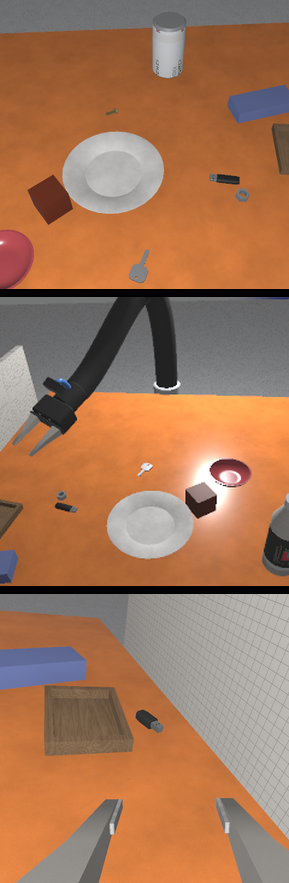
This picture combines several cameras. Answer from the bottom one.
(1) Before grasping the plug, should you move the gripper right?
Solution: No.
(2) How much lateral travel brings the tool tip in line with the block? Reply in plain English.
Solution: 15.8 cm to the left, roughly.
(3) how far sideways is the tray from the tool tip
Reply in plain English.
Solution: For the tray: 8.7 cm to the left.
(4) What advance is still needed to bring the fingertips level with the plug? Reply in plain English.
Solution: 16.7 cm more.
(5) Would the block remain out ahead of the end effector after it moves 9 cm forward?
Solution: Yes.
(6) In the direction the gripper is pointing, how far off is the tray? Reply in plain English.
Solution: Close to 15.9 cm.
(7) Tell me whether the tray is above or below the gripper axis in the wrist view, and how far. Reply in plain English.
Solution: Jog 1.4 cm up.
